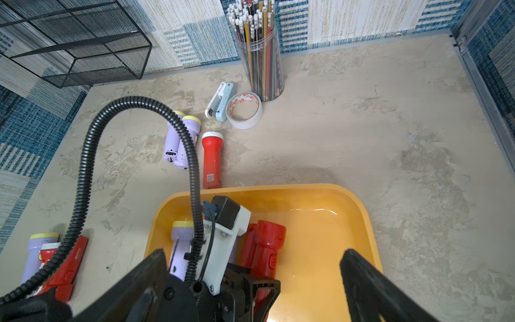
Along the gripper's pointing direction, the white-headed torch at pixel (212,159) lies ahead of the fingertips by 12 in.
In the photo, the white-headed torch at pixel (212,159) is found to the left of the gripper.
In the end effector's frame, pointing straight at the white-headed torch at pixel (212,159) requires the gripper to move down.
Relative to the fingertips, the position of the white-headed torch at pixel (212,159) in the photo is higher.
